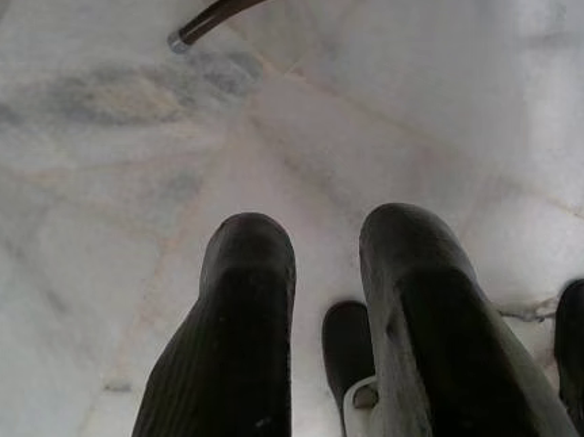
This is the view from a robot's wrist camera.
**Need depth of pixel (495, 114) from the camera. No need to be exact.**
~66 cm

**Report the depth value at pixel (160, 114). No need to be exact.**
~67 cm

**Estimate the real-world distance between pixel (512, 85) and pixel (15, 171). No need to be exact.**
~63 cm

